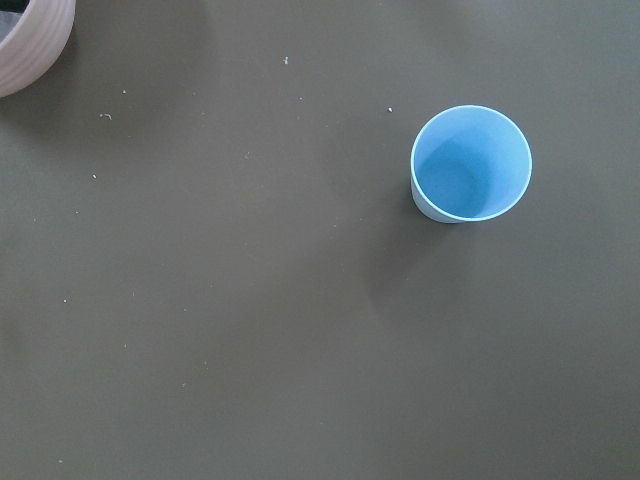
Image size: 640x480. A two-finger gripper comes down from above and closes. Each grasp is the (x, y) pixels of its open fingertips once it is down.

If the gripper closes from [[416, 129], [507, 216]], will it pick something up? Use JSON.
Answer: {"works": true}

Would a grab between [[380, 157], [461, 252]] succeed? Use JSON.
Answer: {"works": false, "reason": "slips"}

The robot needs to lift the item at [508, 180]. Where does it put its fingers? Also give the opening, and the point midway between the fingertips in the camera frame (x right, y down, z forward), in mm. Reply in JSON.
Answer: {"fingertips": [[413, 131], [510, 214]], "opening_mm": 90, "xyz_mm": [100, -50, 330]}

